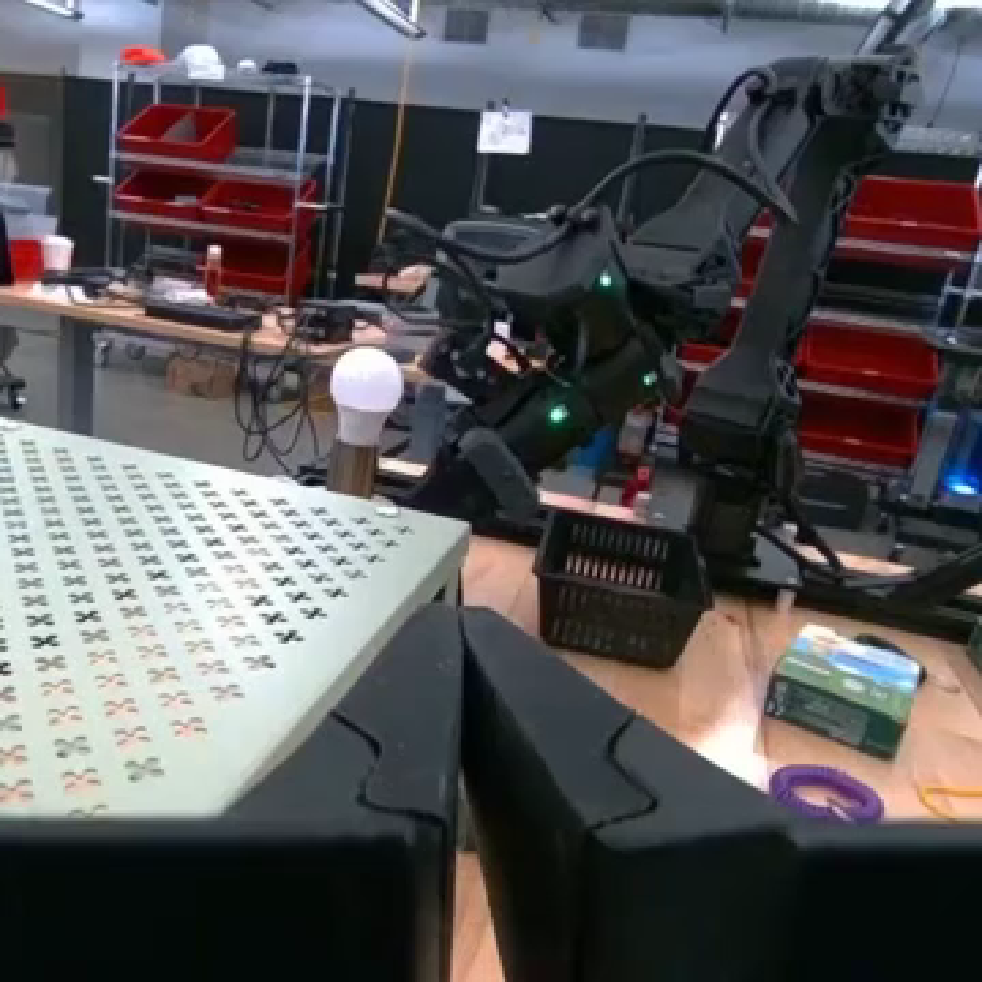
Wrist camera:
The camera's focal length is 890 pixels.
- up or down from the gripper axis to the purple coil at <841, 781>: Down.
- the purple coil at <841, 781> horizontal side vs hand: Right.
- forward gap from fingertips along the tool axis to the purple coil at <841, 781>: 0.286 m.
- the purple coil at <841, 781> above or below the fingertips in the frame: Below.
